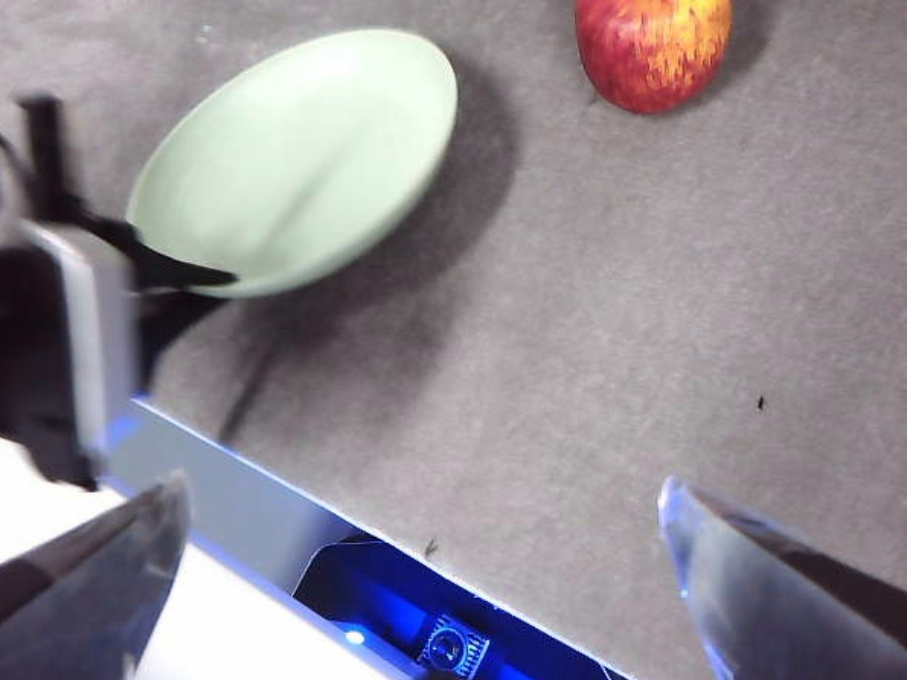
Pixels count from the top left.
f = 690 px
(1) Which side of the pale green plate @ (313, 153) would you tap to send it away from the middle of the picture, right or left?
Solution: right
(2) Which side edge of the image, right or left, would the apple @ (651, 52) reach first if pushed sideways along the shortest route out?
Solution: right
